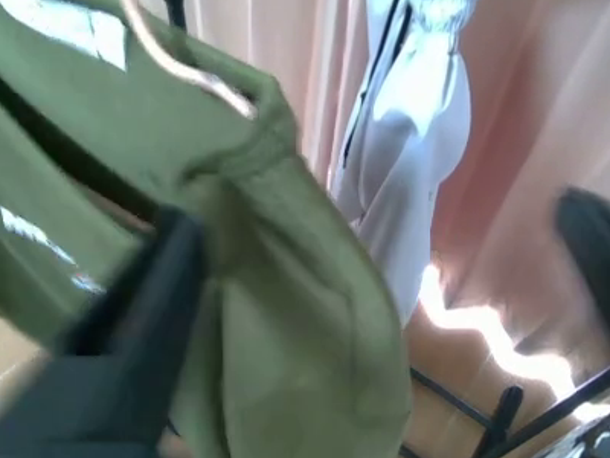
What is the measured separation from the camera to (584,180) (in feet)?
2.26

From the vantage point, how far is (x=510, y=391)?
3.521ft

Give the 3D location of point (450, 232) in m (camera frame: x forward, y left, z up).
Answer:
(0.960, -0.290, -0.008)

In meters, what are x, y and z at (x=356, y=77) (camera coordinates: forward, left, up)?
(0.870, -0.093, 0.269)

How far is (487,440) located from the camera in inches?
40.22

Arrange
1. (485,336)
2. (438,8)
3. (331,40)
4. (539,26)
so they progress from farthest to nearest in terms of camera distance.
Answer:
1. (485,336)
2. (331,40)
3. (539,26)
4. (438,8)

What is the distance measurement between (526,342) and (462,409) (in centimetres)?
20.9

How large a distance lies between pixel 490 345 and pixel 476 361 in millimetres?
53

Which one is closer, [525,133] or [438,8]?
[438,8]

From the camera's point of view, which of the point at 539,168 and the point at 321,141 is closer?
the point at 539,168

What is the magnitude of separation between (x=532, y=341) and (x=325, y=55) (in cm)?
74.8

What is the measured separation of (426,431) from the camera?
1.04 meters

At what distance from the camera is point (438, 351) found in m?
1.13

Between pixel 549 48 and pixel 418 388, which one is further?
pixel 418 388

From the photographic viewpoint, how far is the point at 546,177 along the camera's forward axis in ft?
2.38

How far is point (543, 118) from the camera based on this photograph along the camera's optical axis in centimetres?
65.4

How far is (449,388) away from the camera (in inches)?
42.78

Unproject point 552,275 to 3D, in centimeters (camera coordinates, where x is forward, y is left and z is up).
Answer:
(87.2, -45.8, -8.6)

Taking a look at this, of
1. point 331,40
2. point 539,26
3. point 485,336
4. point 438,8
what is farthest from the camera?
point 485,336

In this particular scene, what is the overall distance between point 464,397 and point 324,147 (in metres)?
0.64

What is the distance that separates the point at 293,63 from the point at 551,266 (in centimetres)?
61.3

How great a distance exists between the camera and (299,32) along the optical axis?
0.89 meters

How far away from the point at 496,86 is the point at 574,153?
147 millimetres
